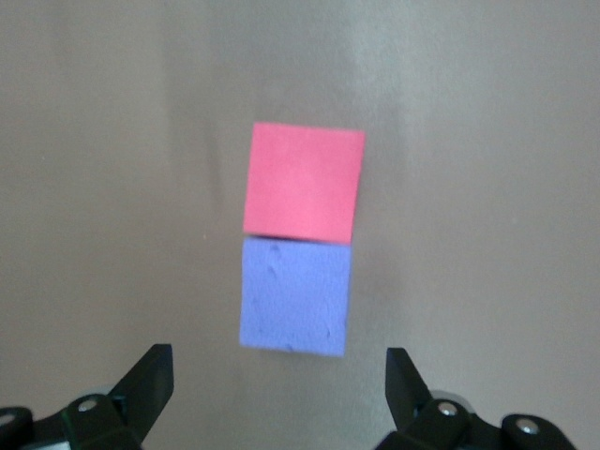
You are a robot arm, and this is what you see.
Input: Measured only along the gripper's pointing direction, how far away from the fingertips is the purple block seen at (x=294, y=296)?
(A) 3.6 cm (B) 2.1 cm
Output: A
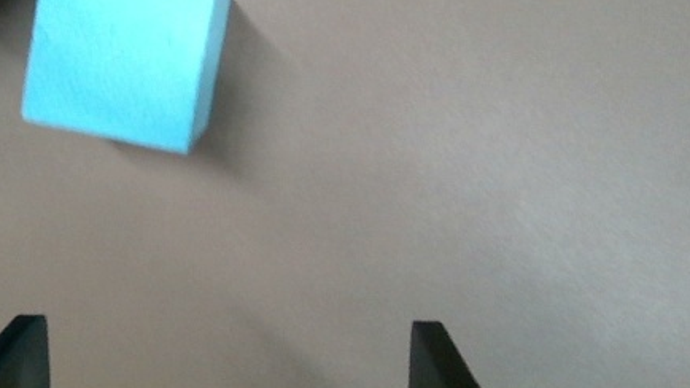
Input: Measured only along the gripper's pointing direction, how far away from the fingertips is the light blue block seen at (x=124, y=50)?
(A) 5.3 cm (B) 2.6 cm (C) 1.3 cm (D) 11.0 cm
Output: A
